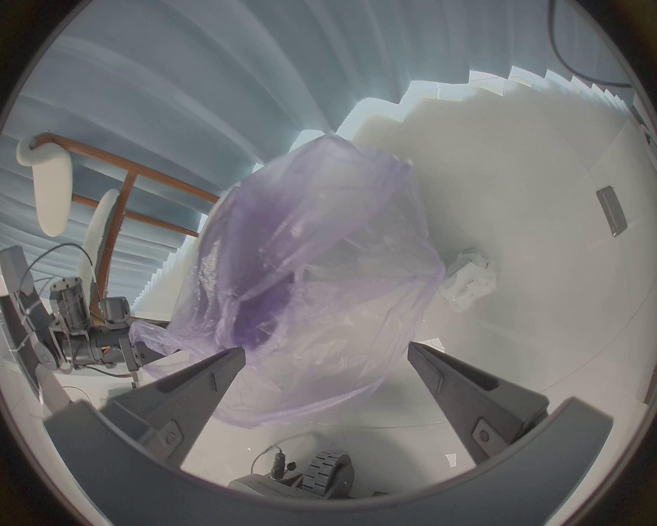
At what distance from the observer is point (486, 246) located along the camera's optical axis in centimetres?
24.2

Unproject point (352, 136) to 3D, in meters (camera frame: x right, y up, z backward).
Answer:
(0.068, 0.335, -0.405)

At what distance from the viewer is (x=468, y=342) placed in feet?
0.77

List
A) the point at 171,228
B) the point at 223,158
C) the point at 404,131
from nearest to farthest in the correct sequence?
the point at 404,131 → the point at 223,158 → the point at 171,228

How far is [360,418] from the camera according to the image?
0.29 meters

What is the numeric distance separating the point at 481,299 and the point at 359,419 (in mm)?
333

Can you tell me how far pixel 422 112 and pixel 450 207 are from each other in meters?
0.27

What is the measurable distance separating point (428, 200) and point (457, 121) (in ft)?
0.74

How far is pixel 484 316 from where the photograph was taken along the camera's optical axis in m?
0.23

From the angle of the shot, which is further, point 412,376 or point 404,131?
point 404,131

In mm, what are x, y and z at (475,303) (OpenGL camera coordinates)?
(249, -68, -241)

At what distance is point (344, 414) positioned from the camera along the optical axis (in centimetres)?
31.0

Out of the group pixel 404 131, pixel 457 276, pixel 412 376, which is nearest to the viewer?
pixel 457 276

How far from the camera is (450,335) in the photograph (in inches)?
9.94

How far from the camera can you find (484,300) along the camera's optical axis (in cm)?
23.3

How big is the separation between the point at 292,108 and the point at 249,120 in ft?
0.38

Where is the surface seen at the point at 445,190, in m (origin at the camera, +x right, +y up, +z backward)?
(0.226, 0.139, -0.287)

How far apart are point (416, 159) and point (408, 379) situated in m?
0.44

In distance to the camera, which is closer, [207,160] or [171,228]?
[207,160]

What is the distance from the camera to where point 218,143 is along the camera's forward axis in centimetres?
41.0

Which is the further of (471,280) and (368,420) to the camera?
(368,420)

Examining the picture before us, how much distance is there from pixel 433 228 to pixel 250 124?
0.49m

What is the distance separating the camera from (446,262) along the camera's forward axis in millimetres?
274
